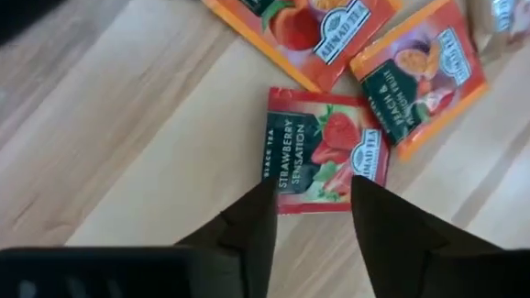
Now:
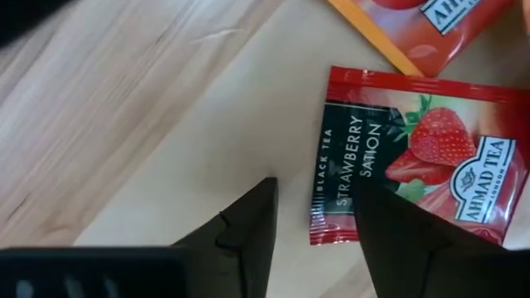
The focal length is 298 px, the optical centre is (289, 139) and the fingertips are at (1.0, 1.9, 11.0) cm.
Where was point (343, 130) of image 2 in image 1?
[280, 130]
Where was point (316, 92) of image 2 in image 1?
[254, 106]
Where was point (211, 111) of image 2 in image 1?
[180, 125]
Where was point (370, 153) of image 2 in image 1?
[300, 145]
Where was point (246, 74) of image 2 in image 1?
[206, 97]
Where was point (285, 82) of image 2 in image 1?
[236, 101]
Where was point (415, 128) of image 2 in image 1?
[325, 126]
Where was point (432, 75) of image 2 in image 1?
[326, 91]
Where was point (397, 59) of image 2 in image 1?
[304, 82]
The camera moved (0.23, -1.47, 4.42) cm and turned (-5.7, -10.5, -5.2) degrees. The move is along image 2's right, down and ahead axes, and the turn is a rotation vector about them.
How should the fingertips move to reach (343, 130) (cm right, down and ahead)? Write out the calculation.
In image 1: (280, 130)
Lens distortion: small
Without the rotation = (280, 130) rotated by (5.7, 10.5, 5.2) degrees = (337, 102)
Parallax in y = 102 − 130 = -28 px
Pixels from centre = 102 − 139 = -37 px
Depth = (focal length × move down − pixels from centre × move ahead) ÷ parallax = (298 × (-1.47) − (-37) × 4.42) ÷ (-28) = (-438.06 − (-163.54)) ÷ (-28) = -274.52 ÷ (-28) = 9.8 cm
Right of the camera = (x − centre x) × depth ÷ focal length = (343 − 289) × 9.8 ÷ 298 = 1.8 cm
Down from the camera = (y − centre y) × depth ÷ focal length = (130 − 139) × 9.8 ÷ 298 = -0.3 cm
From the fingertips = (right, down, depth) − fingertips = (1.8, -0.3, 9.8) − (1.0, 1.9, 11.0) = (0.8, -2.2, -1.2) cm
Between the fingers? no
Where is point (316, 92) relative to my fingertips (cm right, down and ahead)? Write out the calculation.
In image 1: (254, 106)
Lens distortion: small
Without the rotation = (254, 106) rotated by (5.7, 10.5, 5.2) degrees = (313, 75)
Parallax in y = 75 − 92 = -17 px
Pixels from centre = 75 − 139 = -64 px
Depth = (focal length × move down − pixels from centre × move ahead) ÷ parallax = (298 × (-1.47) − (-64) × 4.42) ÷ (-17) = (-438.06 − (-282.88)) ÷ (-17) = -155.18 ÷ (-17) = 9.1 cm
Right of the camera = (x − centre x) × depth ÷ focal length = (316 − 289) × 9.1 ÷ 298 = 0.8 cm
Down from the camera = (y − centre y) × depth ÷ focal length = (92 − 139) × 9.1 ÷ 298 = -1.4 cm
From the fingertips = (right, down, depth) − fingertips = (0.8, -1.4, 9.1) − (1.0, 1.9, 11.0) = (-0.2, -3.3, -1.9) cm
Between the fingers? no
